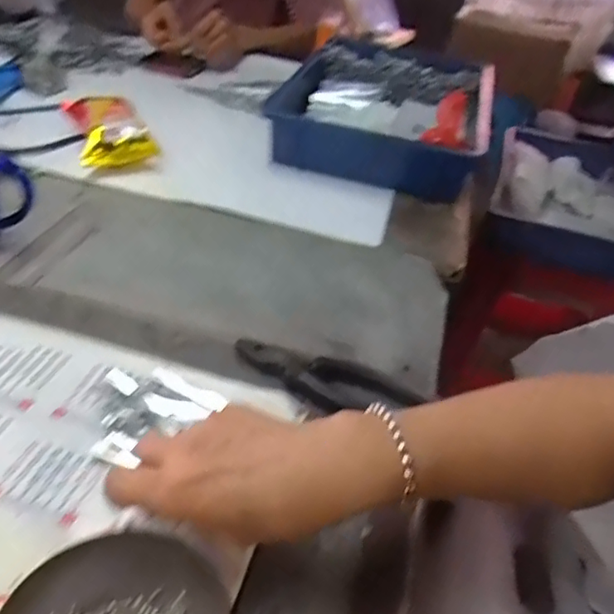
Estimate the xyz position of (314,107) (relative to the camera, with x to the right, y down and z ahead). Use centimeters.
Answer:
(1.2, -34.0, 101.1)

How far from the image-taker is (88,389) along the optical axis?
0.44m

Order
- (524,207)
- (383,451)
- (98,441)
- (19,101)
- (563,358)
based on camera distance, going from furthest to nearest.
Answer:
(524,207), (19,101), (563,358), (98,441), (383,451)

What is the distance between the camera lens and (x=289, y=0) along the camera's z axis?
141.3 centimetres

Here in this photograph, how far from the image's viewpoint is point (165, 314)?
56.0 centimetres

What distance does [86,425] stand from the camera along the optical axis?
16.52 inches

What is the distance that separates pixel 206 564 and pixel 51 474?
12.5 cm

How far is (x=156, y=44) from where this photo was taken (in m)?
1.11

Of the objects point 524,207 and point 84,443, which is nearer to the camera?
point 84,443

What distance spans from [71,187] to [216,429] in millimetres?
483

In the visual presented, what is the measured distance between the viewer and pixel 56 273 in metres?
0.59

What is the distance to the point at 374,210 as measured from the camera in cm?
85.2

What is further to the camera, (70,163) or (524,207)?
(524,207)

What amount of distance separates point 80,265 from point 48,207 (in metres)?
0.12

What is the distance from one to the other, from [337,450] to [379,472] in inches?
0.96

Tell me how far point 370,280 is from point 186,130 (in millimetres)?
704

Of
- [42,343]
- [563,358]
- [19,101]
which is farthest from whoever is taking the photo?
[19,101]

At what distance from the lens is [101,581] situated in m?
0.33

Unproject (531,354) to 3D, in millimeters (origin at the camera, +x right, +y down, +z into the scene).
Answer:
(310, 66, 820)

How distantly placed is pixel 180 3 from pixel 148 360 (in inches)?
46.67

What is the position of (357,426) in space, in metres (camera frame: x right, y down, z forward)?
(0.027, 0.065, 0.322)

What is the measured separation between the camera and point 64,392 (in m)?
0.45

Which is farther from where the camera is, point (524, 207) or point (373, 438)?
point (524, 207)
